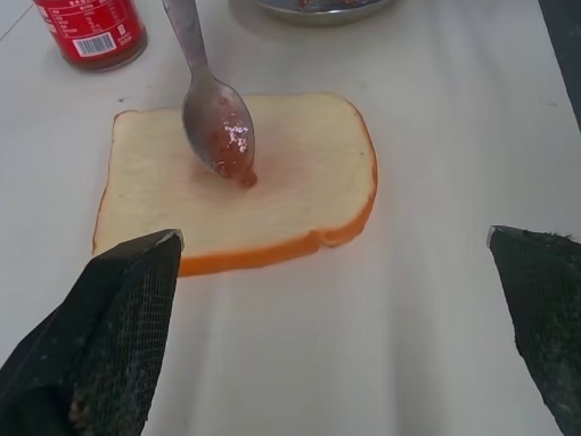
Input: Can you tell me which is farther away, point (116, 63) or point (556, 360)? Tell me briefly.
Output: Point (116, 63), by depth.
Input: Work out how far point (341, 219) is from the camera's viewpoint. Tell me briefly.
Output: Depth: 19.7 cm.
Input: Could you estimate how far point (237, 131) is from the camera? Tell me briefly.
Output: Point (237, 131) sits about 18.8 cm away.
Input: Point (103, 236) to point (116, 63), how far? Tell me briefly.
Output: That's roughly 14.7 cm.
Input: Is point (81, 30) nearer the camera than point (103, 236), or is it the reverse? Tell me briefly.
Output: Point (103, 236) is closest.
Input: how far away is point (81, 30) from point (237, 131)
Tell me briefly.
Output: Best guess: 15.5 cm.
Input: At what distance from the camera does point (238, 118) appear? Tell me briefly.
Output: 18.8 cm.
